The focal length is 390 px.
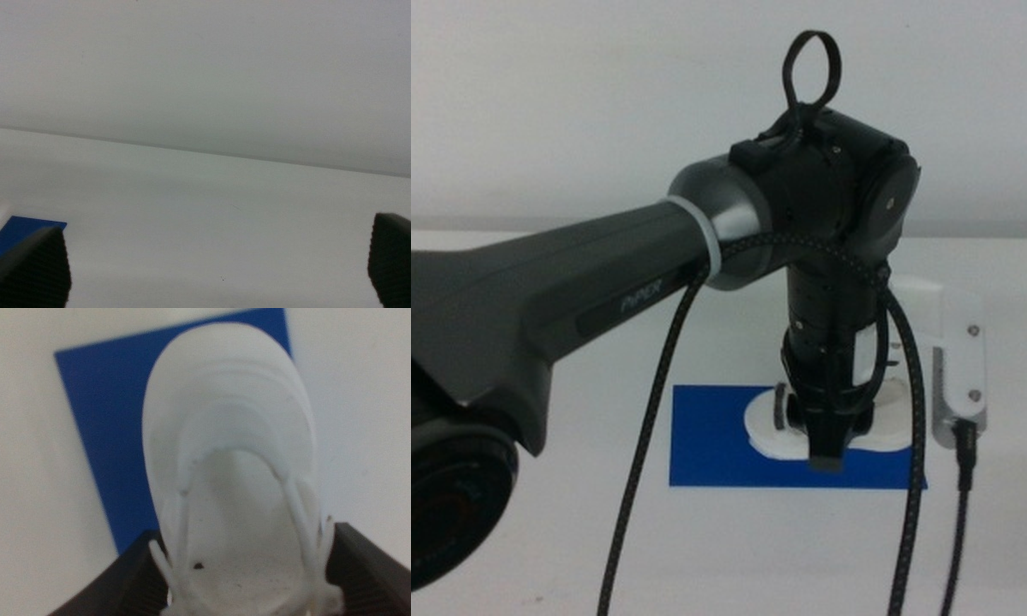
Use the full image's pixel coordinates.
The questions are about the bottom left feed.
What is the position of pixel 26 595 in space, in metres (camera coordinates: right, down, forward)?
(-0.094, 0.071, 0.213)

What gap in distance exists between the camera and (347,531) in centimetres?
10.5

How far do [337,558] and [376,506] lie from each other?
8.9cm

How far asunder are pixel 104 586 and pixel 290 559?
4.7 cm

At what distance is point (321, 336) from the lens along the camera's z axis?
6.45 inches

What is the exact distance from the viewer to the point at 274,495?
4.39 inches

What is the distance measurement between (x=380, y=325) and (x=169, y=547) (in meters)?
0.127

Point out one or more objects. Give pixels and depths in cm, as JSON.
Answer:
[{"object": "shoe", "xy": [229, 470], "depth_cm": 11.1}]

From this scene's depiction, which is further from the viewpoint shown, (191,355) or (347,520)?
(347,520)

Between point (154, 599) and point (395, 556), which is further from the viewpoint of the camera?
point (395, 556)

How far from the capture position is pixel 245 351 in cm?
11.9

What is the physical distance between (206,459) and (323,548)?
0.080 meters

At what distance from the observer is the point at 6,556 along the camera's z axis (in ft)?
0.681

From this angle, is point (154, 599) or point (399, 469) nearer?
point (154, 599)

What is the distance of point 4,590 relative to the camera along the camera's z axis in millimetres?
213

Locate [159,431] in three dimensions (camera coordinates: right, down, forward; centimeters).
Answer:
(-1.4, -0.9, 11.8)

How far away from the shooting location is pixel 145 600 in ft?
0.321

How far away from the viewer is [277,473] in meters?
0.115
